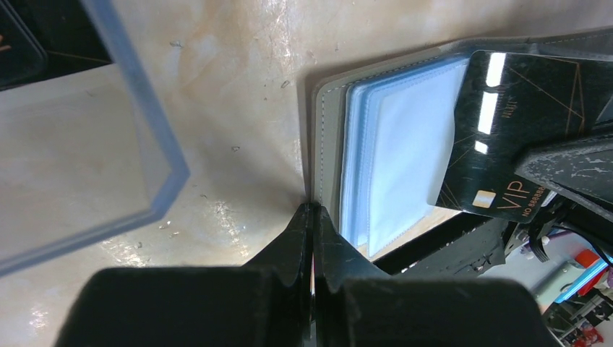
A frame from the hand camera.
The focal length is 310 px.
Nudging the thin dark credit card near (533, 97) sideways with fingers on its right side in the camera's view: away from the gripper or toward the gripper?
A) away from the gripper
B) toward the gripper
B
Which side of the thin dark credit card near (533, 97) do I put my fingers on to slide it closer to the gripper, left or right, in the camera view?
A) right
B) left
A
